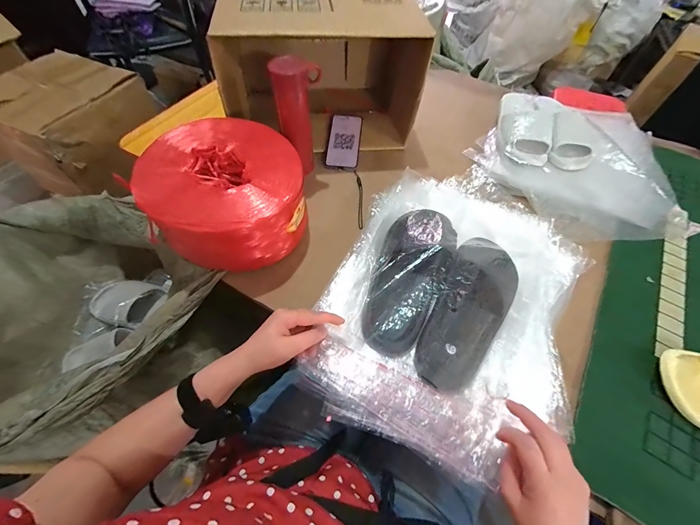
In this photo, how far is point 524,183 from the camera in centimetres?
66.2

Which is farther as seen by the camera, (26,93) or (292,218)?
(26,93)

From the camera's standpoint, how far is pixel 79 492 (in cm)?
31.3

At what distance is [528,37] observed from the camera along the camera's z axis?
203.8 centimetres

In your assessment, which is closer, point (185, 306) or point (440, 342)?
point (440, 342)

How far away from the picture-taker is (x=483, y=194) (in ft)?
2.127

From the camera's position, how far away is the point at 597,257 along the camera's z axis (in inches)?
22.92

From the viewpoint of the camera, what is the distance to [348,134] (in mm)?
750

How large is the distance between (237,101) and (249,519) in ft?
2.402

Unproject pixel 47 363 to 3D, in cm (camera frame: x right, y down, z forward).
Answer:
(-65.5, 21.9, 65.2)

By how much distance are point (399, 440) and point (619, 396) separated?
1.177 feet

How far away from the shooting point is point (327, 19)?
1.954ft

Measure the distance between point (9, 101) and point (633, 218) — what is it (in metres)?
2.041

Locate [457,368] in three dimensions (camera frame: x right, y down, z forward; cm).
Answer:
(15.5, 15.2, 43.3)

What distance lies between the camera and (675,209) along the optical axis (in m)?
0.638

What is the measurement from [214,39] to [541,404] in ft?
2.557

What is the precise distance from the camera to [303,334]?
16.21 inches

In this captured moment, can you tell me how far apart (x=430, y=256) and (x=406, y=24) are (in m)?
0.485

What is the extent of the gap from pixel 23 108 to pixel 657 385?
205.8 cm

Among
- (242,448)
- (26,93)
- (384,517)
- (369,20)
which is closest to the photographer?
(384,517)

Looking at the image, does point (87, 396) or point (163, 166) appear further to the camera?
point (163, 166)

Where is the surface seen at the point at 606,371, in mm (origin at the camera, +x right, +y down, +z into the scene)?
(423, 180, 497)

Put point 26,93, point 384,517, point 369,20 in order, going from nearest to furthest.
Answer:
point 384,517
point 369,20
point 26,93
